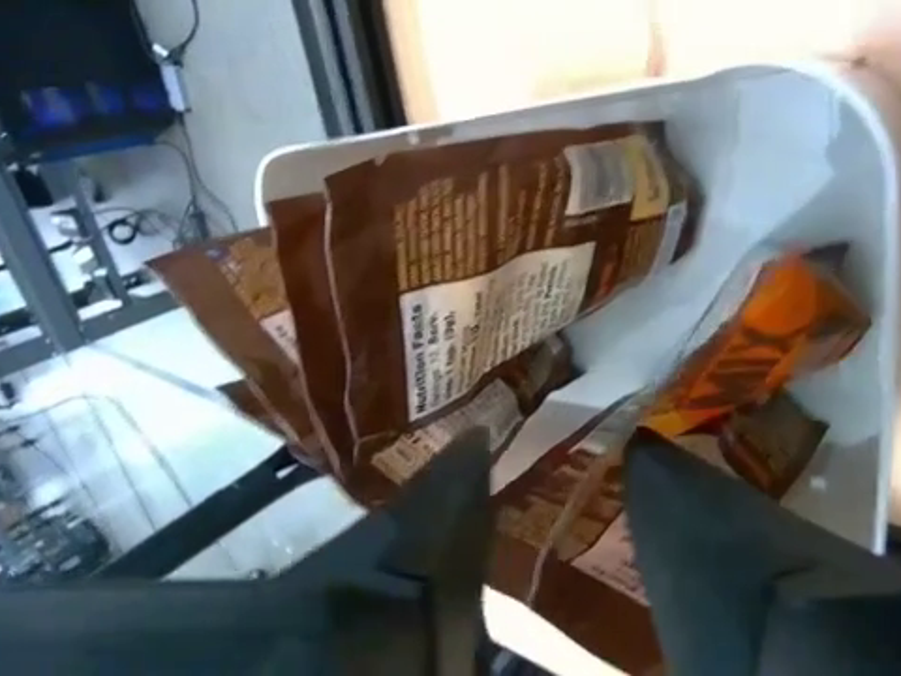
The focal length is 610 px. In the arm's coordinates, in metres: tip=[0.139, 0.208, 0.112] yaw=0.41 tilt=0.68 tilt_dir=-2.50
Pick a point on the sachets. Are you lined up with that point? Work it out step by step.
Sachets: at (488, 282)
Spot straight below the gripper: (773, 263)
Offset right in the picture ≈ -0.048 m
Offset up in the picture ≈ 0.009 m (measured in the arm's xy plane; from this camera angle, the point appears below the landing spot)
Picture right, in the arm's axes = (cos(yaw), sin(yaw)) = (cos(0.41), sin(0.41)) = (0.917, 0.399)
Picture up, in the arm's axes = (-sin(yaw), cos(yaw)) = (-0.399, 0.917)
Move = offset right · picture right + offset up · picture up = -0.048 · (0.917, 0.399) + 0.009 · (-0.399, 0.917) = (-0.048, -0.011) m
Goal = tip + move = (0.139, 0.208) + (-0.048, -0.011) = (0.091, 0.197) m
Distance to move = √((-0.048)² + (-0.011)²) = 0.049 m
Lined up (within 0.02 m)? 0.049 ≥ 0.02, so no
